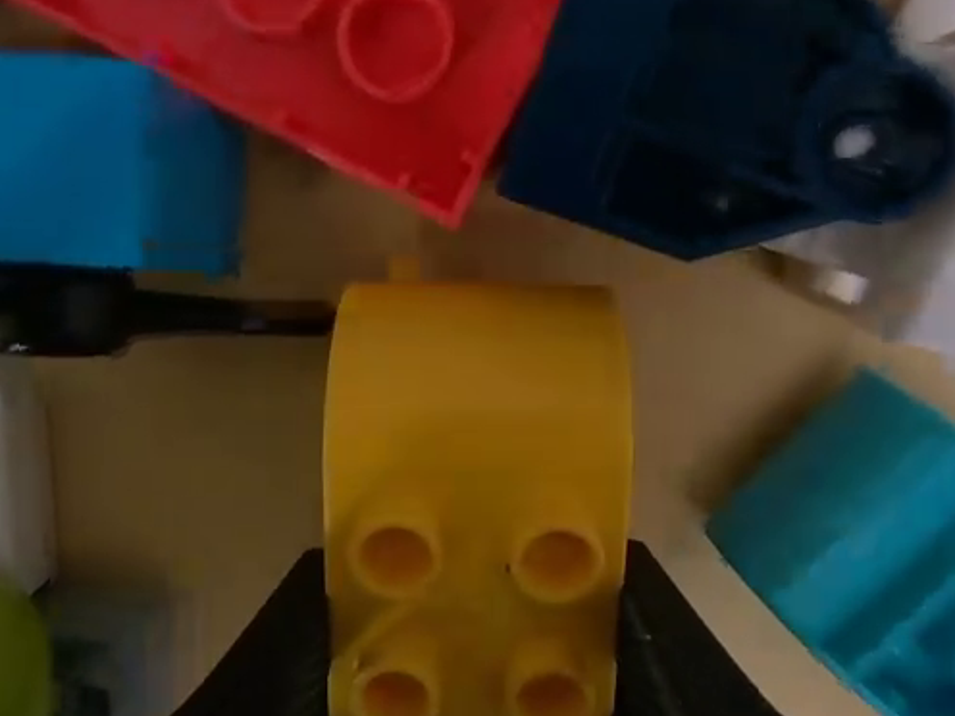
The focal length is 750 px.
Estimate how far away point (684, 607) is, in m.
0.075
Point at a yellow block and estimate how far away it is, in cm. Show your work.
Pixel: (478, 451)
Edges: (325, 524), (625, 527)
Apparent size = √((625 − 325)² + (527 − 524)²) = 300 px
Real size ≈ 3.1 cm
Depth = focal length × real size ÷ apparent size = 750 × 3.1 ÷ 300 = 7.8 cm
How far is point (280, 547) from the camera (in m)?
0.113
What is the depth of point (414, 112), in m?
0.087
